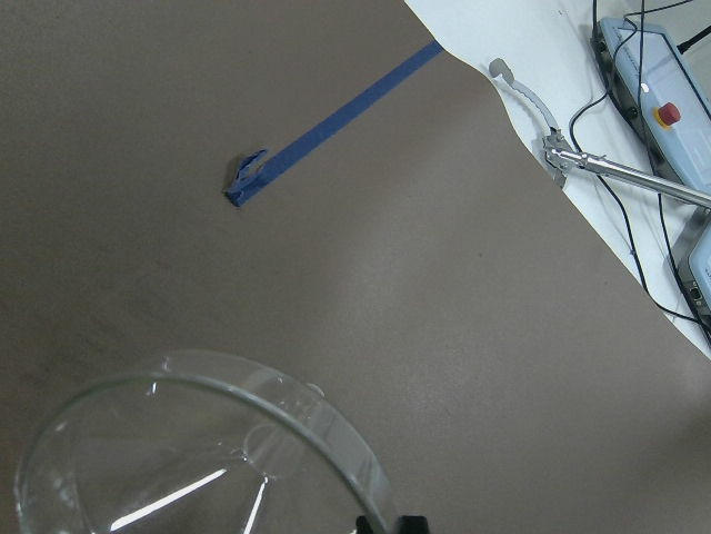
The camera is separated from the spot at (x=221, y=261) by 24.8 centimetres.
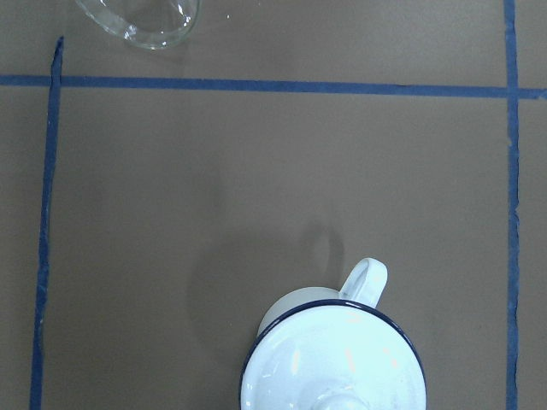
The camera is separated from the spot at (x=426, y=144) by 34.1 centimetres.
